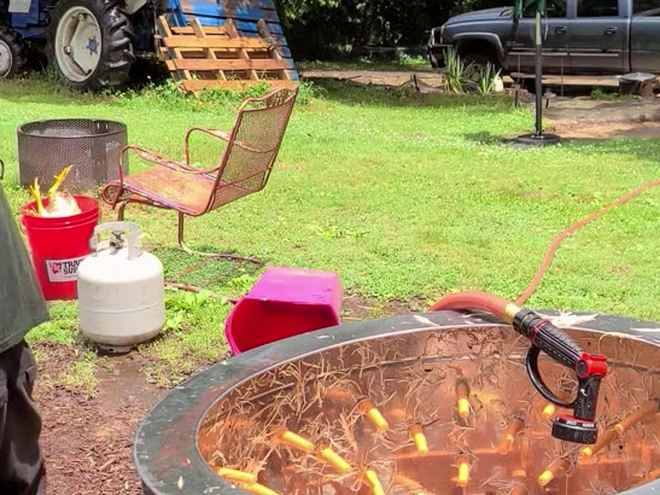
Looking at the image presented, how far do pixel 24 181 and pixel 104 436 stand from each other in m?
3.67

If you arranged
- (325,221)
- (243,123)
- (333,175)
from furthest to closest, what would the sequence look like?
(333,175), (325,221), (243,123)

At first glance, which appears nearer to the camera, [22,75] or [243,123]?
[243,123]

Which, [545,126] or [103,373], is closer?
[103,373]

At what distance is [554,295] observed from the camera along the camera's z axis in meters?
5.93

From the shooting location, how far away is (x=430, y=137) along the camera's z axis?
11968mm

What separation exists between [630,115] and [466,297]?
1223cm

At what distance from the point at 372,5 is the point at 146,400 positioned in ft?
72.2

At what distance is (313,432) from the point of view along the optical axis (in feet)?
7.73

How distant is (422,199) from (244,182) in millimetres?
1965

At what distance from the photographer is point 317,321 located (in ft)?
12.9

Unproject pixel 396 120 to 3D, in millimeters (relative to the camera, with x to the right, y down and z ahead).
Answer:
(718, -1372, 13216)

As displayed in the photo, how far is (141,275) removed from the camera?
210 inches

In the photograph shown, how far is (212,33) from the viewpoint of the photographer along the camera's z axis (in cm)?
1427

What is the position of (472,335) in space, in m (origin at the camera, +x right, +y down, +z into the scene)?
(0.27, 0.17, 2.35)

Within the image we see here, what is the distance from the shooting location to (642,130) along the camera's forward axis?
12.7 m

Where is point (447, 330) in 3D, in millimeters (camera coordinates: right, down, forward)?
(224, 159, 2338)

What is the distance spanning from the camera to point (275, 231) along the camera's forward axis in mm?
7630

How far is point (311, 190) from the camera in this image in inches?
352

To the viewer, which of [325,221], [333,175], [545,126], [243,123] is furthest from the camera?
[545,126]

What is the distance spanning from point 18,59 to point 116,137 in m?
8.47

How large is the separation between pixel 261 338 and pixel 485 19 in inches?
579

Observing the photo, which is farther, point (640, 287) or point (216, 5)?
point (216, 5)
